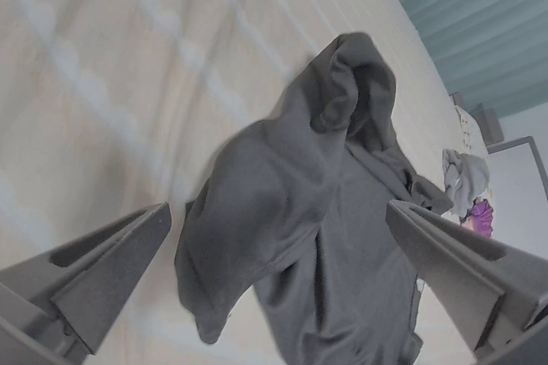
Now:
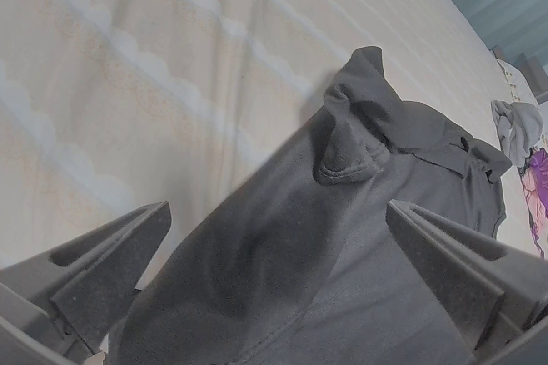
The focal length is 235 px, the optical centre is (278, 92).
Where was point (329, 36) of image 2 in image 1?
[293, 74]
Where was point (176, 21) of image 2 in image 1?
[128, 36]
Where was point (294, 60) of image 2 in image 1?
[250, 98]
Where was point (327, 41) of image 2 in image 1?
[290, 79]
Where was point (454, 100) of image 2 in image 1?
[407, 148]
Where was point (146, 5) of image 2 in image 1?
[98, 12]
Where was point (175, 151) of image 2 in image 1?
[102, 190]
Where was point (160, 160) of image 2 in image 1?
[85, 198]
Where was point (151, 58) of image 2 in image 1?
[90, 79]
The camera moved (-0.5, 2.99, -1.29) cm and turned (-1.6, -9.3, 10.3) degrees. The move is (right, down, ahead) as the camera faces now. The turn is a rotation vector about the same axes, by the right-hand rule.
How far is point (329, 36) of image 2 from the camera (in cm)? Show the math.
In image 1: (293, 74)
Lens distortion: small
Corrected for the turn = (293, 74) rotated by (1.6, 9.3, -10.3) degrees = (328, 61)
Disparity in y = 61 - 36 = 25 px
Pixels from centre = 61 - 92 = -31 px
Depth = (focal length × move down - pixels from centre × move ahead) / disparity = (235 × 2.99 - (-31) × (-1.29)) / 25 = (702.65 - 39.99) / 25 = 662.66 / 25 = 26.5 cm
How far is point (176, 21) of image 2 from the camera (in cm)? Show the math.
In image 1: (128, 36)
Lens distortion: too large to triangulate
Depth by eye ≈ 16.9 cm
